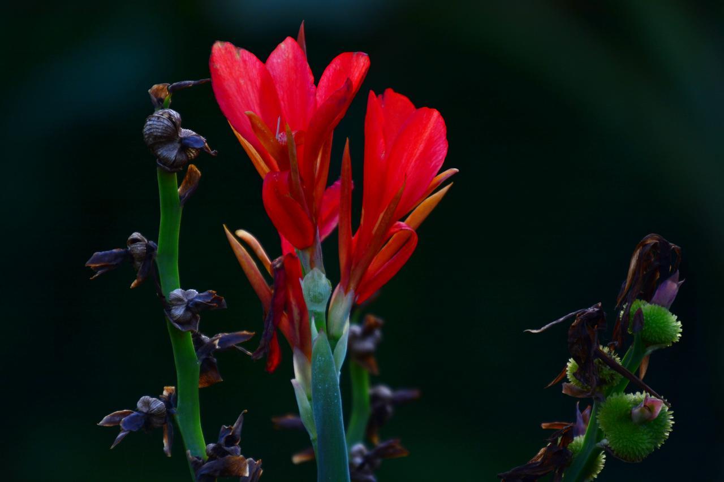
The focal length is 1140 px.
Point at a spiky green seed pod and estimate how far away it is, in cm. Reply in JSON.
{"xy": [631, 431], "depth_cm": 37.0}
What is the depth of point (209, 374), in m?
0.396
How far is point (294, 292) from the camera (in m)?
0.404
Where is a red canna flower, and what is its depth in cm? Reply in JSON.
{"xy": [285, 119], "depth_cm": 39.0}
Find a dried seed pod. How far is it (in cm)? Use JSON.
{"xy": [146, 417], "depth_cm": 37.9}
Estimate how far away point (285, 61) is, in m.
0.395
